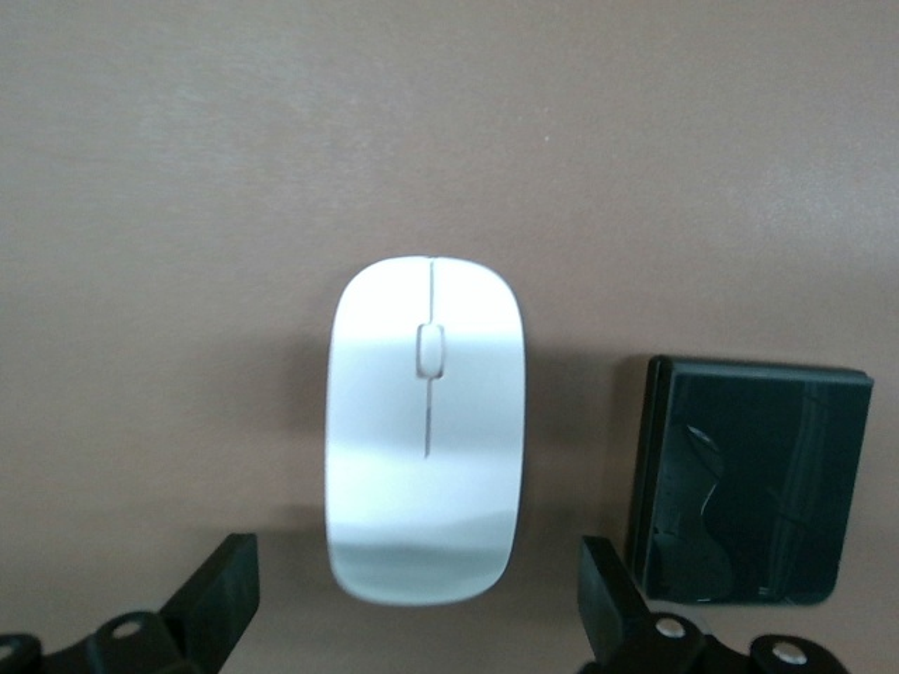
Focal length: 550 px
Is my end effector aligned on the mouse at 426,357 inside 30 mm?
No.
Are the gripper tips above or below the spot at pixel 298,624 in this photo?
Above.
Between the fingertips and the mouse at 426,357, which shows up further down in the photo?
The fingertips.
